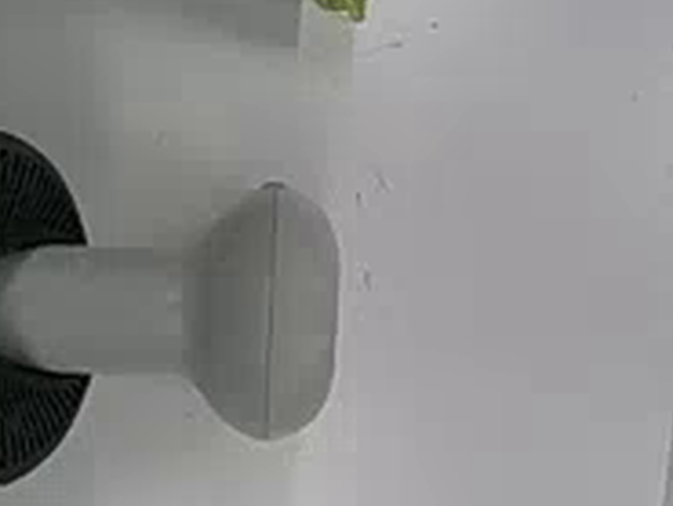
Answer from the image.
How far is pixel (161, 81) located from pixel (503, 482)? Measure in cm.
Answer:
22.2 centimetres
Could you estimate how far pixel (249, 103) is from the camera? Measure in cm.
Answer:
26.7 centimetres
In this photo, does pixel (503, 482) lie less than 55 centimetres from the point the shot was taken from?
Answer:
yes
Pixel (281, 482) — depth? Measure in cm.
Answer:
27.6 centimetres
